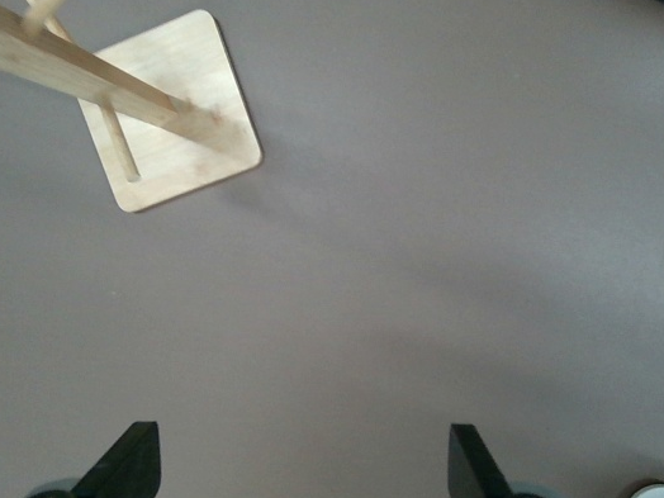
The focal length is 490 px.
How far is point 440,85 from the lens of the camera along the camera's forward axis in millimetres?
483

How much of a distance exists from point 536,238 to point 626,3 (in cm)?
23.3

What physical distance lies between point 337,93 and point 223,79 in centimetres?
11.4

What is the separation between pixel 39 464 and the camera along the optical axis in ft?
1.824

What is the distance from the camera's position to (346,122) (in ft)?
1.620

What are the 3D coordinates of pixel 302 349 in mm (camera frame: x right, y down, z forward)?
(-32, 106, 517)

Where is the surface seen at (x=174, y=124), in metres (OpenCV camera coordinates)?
(-0.159, -0.125, 0.500)

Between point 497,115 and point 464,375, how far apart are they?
0.864ft

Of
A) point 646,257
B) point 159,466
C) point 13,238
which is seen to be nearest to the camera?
point 159,466

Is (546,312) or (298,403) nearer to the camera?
(546,312)

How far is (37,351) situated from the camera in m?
0.545

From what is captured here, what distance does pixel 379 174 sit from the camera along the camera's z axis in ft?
1.625

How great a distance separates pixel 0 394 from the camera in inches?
21.76

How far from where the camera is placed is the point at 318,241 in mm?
506

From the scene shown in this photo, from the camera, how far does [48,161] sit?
1.724 feet

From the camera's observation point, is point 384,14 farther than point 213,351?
No

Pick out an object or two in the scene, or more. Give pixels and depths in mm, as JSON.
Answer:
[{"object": "wooden stand", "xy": [167, 113], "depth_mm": 479}]

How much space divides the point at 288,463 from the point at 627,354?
1.220ft
